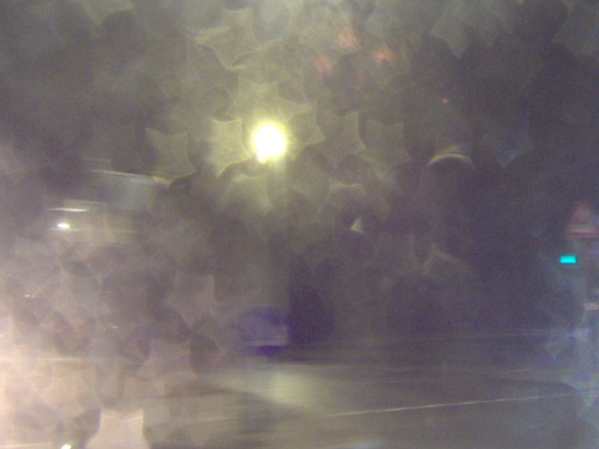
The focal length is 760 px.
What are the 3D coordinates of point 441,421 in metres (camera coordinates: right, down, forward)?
(1.77, 2.34, 9.18)

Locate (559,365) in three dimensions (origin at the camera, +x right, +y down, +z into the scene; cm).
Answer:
(695, 360, 1966)

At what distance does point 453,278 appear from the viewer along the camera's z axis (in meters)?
34.8

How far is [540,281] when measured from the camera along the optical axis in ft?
105

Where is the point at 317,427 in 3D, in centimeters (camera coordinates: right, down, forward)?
(21, 220, 840)

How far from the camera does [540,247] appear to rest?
32497 millimetres

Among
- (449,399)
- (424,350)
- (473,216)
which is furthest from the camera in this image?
(473,216)

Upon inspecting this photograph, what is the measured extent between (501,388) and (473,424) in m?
4.90

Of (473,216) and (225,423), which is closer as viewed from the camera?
(225,423)

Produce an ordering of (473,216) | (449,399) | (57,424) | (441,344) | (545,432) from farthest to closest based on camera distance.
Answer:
1. (473,216)
2. (441,344)
3. (449,399)
4. (57,424)
5. (545,432)

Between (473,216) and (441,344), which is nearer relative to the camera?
(441,344)

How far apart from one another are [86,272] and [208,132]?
228 feet

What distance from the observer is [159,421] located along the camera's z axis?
32.5ft

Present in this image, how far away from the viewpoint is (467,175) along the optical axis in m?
38.7

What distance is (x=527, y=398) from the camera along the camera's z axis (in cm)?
1134

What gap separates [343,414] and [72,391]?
5642mm

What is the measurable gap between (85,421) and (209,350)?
300 centimetres

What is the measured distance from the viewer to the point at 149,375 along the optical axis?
16522 mm

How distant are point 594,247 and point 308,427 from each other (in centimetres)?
1873

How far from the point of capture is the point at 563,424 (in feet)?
28.8

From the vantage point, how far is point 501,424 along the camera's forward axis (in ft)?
28.8

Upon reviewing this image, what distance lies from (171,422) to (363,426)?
222cm

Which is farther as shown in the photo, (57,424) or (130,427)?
(57,424)
